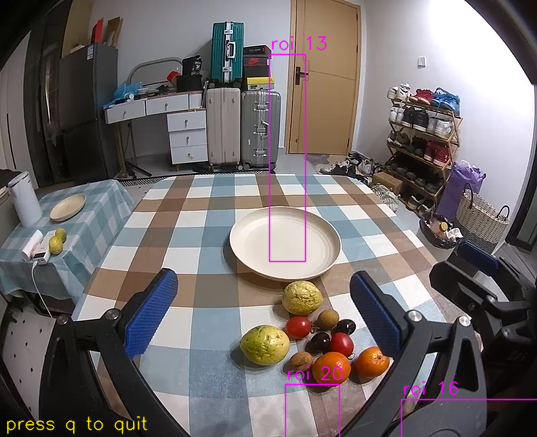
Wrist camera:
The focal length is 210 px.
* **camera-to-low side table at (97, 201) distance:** 0.65m
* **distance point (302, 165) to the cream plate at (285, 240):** 1.91m
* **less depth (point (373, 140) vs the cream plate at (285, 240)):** The cream plate at (285, 240)
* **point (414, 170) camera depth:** 1.44m
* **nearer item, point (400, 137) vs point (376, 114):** Point (400, 137)
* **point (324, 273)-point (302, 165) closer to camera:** Point (324, 273)
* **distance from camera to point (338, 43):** 1.82m
